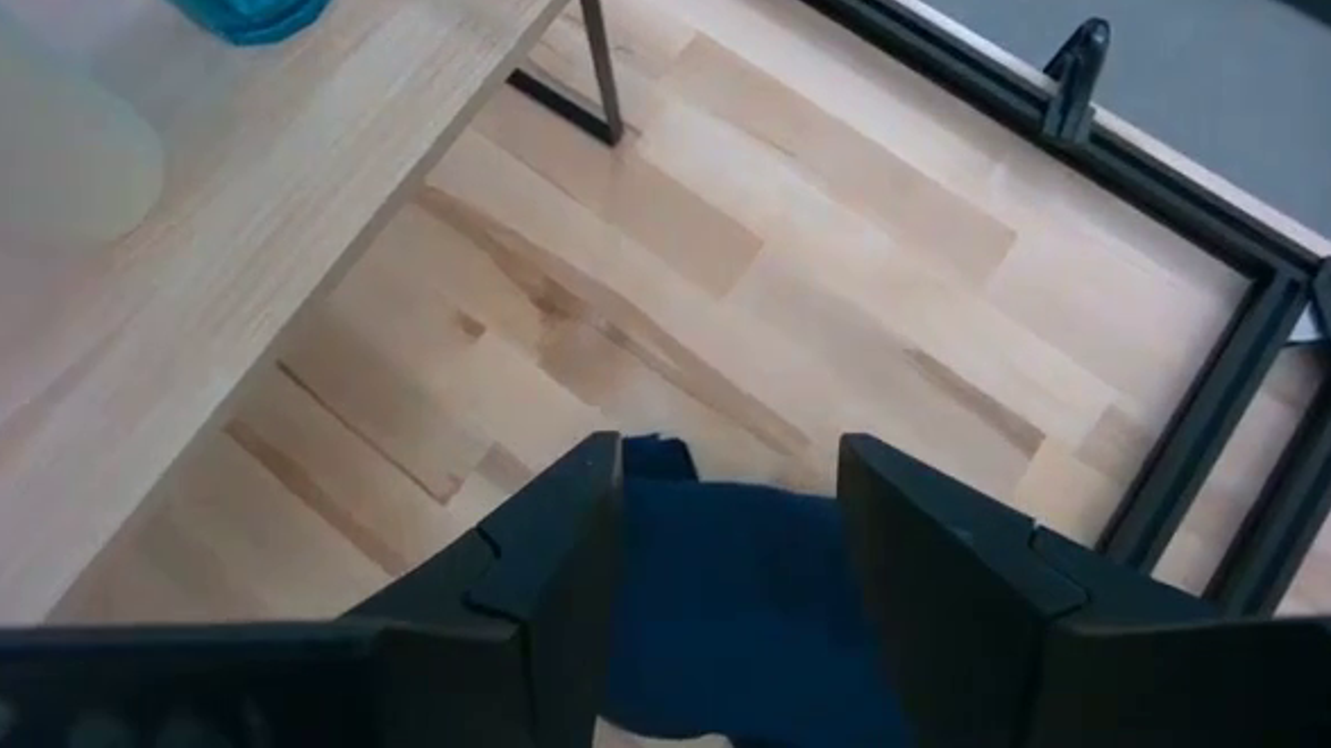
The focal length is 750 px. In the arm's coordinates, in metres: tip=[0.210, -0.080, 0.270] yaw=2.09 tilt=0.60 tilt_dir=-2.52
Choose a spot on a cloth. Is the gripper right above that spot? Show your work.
Cloth: pixel (738, 590)
Where the gripper would land: (734, 505)
Error right in the image: about 0.000 m
Error up in the image: about -0.039 m
Image right, in the arm's axes = (cos(yaw), sin(yaw)) = (cos(2.09), sin(2.09)) = (-0.496, 0.868)
Image up, in the arm's axes = (-sin(yaw), cos(yaw)) = (-0.868, -0.496)
Move = error right * image right + error up * image up = 0.000 * (-0.496, 0.868) + (-0.039) * (-0.868, -0.496) = (0.034, 0.019) m
New position = tip + move = (0.210, -0.080) + (0.034, 0.019) = (0.244, -0.061) m
Length of the move = sqrt(0.034^2 + 0.019^2) = 0.039 m
Lined up (within 0.02 m)? 0.039 >= 0.02, so no
